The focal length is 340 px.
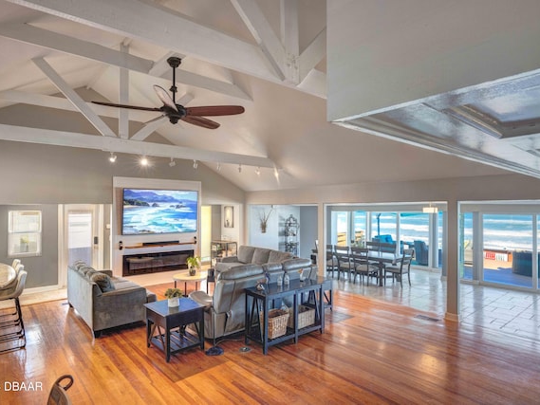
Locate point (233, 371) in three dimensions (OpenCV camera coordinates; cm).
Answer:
(-42, 198, 398)

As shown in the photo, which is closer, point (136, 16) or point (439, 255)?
point (136, 16)

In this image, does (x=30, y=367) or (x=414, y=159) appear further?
(x=414, y=159)

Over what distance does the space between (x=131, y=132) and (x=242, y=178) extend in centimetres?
306

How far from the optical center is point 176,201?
28.4 ft

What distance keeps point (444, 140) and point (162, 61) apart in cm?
433

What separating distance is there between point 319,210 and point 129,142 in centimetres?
449

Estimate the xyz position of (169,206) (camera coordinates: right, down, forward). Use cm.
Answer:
(-254, 9, 854)

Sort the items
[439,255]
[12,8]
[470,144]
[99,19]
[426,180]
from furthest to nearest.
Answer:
[439,255] > [426,180] > [12,8] > [99,19] > [470,144]

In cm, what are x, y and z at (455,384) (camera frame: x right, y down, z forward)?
(203, 200, 372)

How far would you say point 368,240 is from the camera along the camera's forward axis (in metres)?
11.7

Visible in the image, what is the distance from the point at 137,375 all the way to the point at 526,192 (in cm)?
580

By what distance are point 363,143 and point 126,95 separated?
3.77 meters

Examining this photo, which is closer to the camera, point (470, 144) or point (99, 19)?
point (470, 144)

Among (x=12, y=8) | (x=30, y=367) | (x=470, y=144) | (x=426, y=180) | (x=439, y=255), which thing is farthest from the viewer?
(x=439, y=255)

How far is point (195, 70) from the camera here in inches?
216

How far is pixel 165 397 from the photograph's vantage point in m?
3.44

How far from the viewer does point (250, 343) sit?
4734 mm

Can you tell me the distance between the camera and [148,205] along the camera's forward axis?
8.18m

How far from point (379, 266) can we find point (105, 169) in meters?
6.77

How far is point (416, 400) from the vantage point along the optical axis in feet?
11.2

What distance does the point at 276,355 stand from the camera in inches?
173

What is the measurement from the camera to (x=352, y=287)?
26.3 ft
